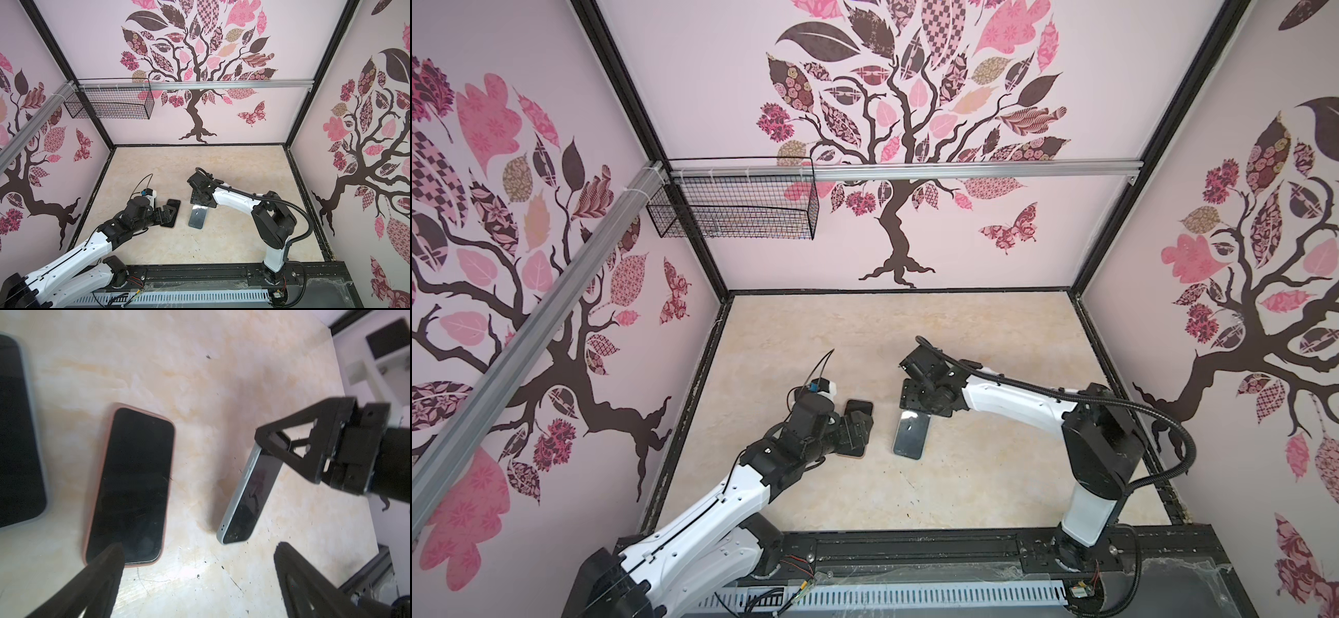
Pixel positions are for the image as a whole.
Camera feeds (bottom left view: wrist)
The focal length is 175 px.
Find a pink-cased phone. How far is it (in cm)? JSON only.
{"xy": [132, 486], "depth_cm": 18.1}
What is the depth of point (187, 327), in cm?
27.2
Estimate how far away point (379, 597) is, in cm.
44.3
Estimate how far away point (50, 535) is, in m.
0.150
